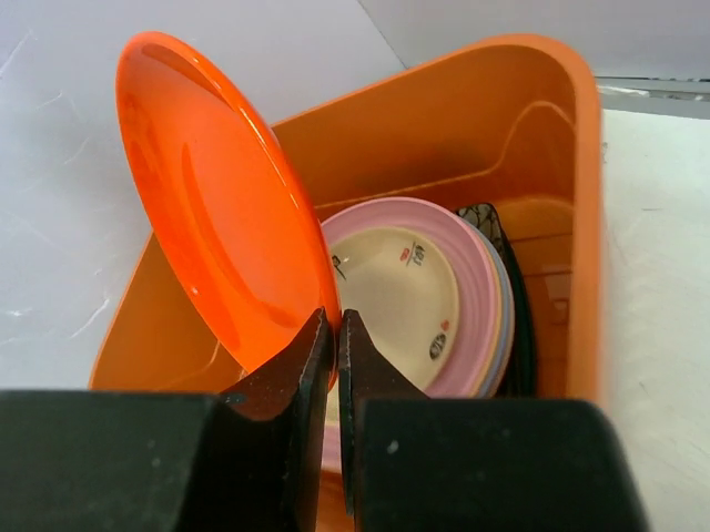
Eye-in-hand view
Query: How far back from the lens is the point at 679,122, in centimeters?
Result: 33 centimeters
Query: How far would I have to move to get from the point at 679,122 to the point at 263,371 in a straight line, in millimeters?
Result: 386 millimeters
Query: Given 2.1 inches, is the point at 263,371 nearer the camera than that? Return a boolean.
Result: false
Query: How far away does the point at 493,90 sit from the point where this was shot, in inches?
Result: 11 inches
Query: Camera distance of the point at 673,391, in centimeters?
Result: 26 centimeters
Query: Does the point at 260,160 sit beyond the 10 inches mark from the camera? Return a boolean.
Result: false
